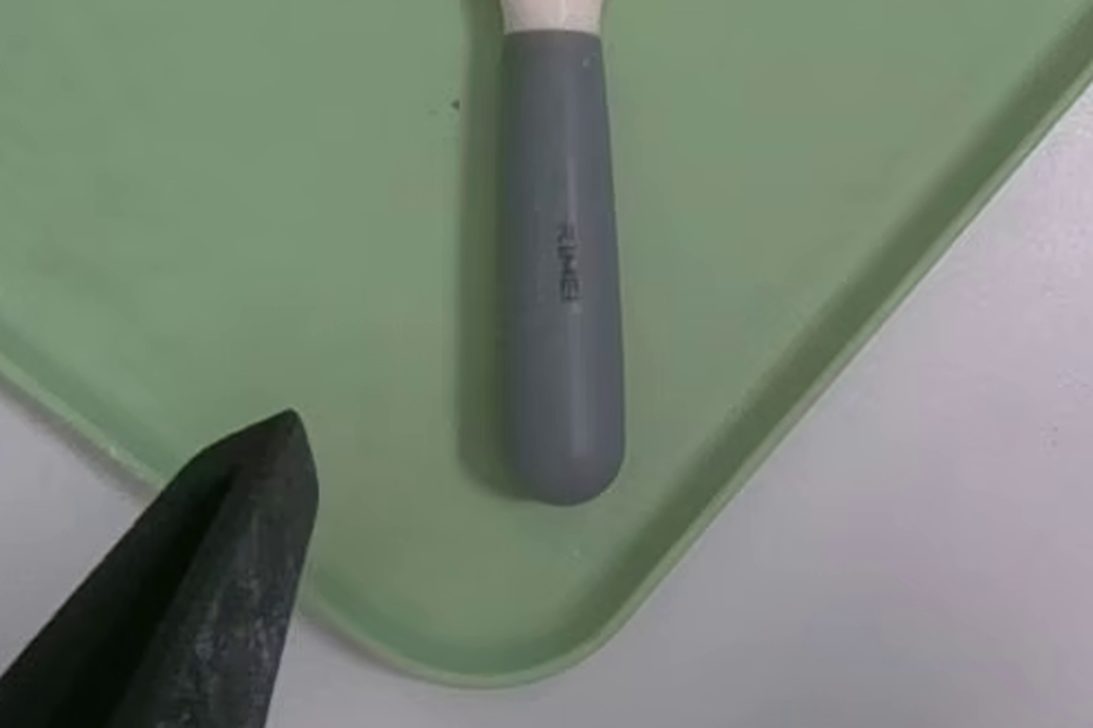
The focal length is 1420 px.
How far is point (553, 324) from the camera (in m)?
0.255
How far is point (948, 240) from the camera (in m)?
0.282
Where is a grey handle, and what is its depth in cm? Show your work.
Location: (559, 293)
Edge pixels: (550, 32), (568, 503)
Size in the image = sqrt((568 - 550)^2 + (503 - 32)^2) = 471 px
True size ≈ 8.4 cm
Distance from the camera = focal length * true size / size in the image = 1420 * 8.4 / 471 = 25.3 cm
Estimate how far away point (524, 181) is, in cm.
25.3
